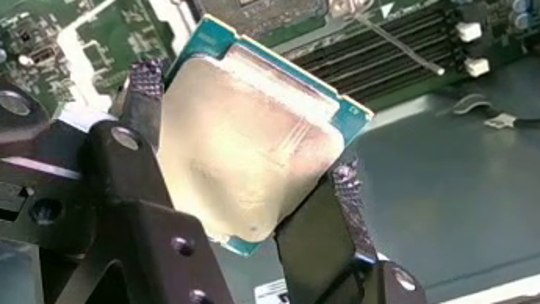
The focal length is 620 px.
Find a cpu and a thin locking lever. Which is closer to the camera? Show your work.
Cpu: at (244, 143), depth ≈ 13.9 cm
Thin locking lever: at (393, 38), depth ≈ 30.9 cm
Depths: 13.9 < 30.9
Answer: cpu
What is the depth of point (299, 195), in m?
0.145
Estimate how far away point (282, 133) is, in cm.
13.8
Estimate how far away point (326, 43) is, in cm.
31.4
